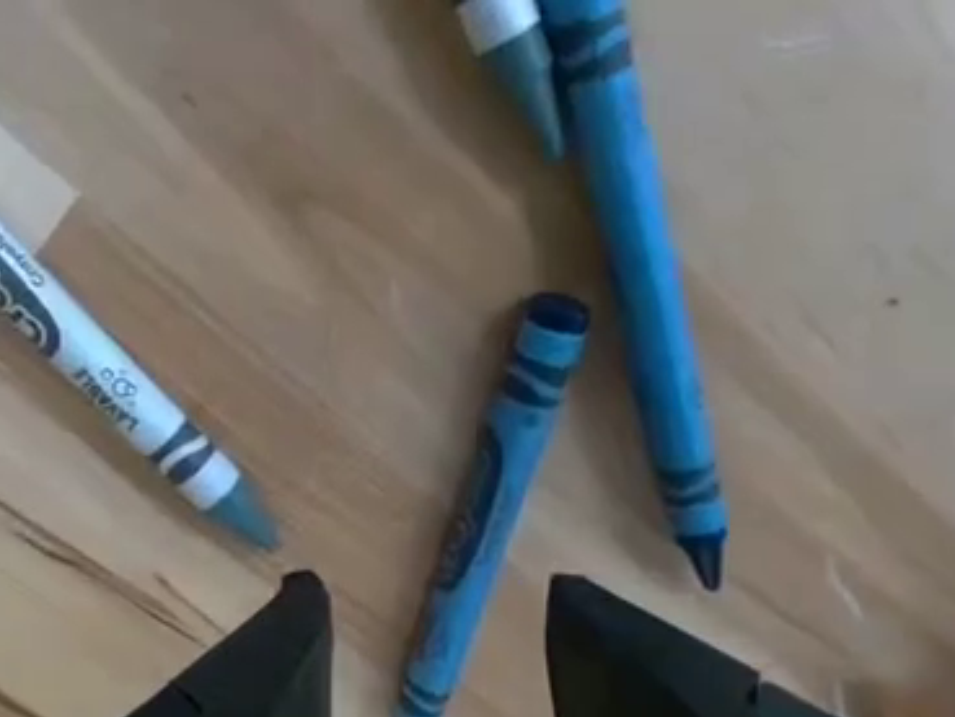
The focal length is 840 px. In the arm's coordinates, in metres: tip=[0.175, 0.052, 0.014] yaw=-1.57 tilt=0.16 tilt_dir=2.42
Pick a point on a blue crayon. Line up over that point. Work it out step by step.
Blue crayon: at (474, 529)
Spot straight below the gripper: (458, 514)
Gap right in the picture ≈ 0.003 m
Gap up in the picture ≈ -0.003 m
Picture right, in the arm's axes = (cos(yaw), sin(yaw)) = (cos(-1.57), sin(-1.57)) = (0.001, -1.000)
Picture up, in the arm's axes = (-sin(yaw), cos(yaw)) = (1.000, 0.001)
Move = gap right × picture right + gap up × picture up = 0.003 × (0.001, -1.000) + (-0.003) × (1.000, 0.001) = (-0.003, -0.003) m
New position = tip + move = (0.175, 0.052) + (-0.003, -0.003) = (0.172, 0.049) m
Length of the move = √((-0.003)² + (-0.003)²) = 0.004 m
Lined up to begin with (within 0.02 m)? 0.004 < 0.02, so yes
